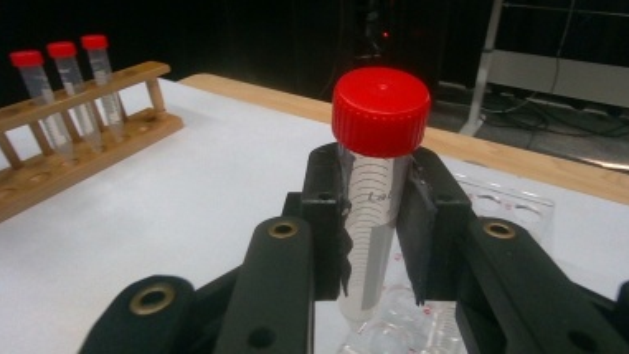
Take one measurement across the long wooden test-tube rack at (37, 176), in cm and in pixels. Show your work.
Physical size ≈ 8.1 cm
Edges: (54, 101), (91, 174)
Size in pixels = √((91 − 54)² + (174 − 101)²) = 82 px
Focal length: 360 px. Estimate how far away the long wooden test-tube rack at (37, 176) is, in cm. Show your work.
Distance from the camera = focal length × physical size ÷ size in pixels = 360 × 8.1 ÷ 82 = 35.6 cm
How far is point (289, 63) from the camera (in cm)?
166.1
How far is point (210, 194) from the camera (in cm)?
35.7
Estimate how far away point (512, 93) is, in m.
1.998
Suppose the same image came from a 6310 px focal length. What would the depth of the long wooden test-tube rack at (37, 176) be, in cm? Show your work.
Distance from the camera = focal length × physical size ÷ size in pixels = 6310 × 8.1 ÷ 82 = 623.3 cm
